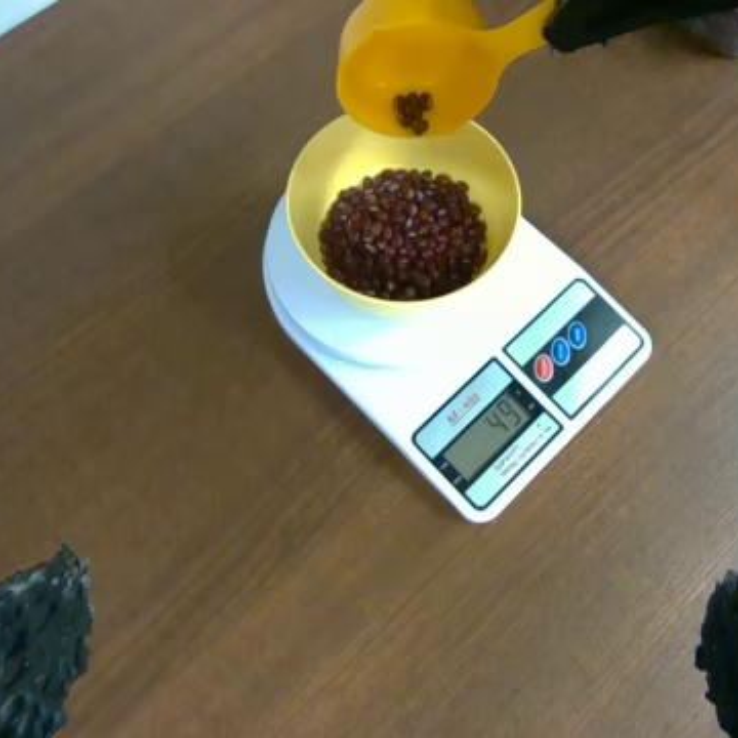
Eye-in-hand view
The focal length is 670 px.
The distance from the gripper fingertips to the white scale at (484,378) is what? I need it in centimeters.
28.4
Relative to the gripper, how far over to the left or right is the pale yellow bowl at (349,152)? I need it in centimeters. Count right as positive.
-3.3
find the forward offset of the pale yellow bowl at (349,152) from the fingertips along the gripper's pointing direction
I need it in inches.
12.5
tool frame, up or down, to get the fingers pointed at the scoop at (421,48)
up
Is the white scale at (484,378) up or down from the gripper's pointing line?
down
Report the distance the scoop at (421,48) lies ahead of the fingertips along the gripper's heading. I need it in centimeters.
21.0
